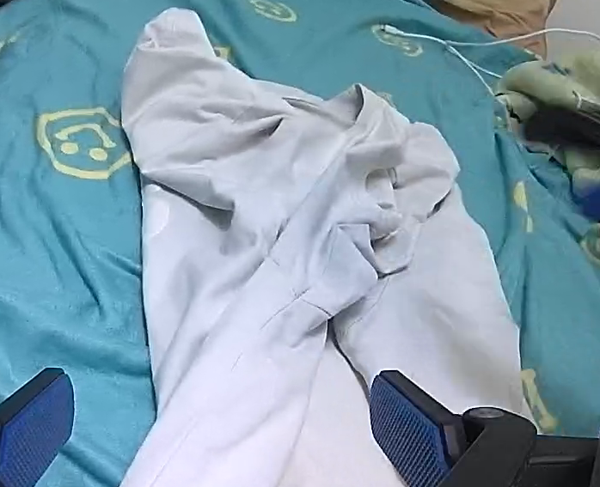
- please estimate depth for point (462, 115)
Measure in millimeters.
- ~658 millimeters
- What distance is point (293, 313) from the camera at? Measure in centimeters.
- ~27.3 centimeters
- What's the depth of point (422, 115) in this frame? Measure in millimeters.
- ~613 millimeters
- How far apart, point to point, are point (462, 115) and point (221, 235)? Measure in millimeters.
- ~428 millimeters
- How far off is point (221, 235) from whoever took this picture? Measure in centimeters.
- ~30.9 centimeters
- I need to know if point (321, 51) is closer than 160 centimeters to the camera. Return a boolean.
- True
